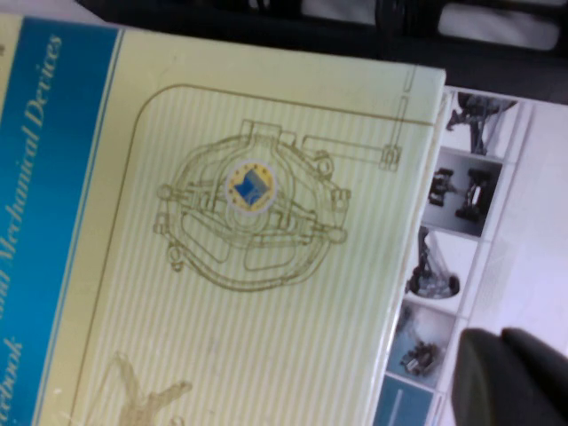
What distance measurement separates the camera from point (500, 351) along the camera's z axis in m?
0.102
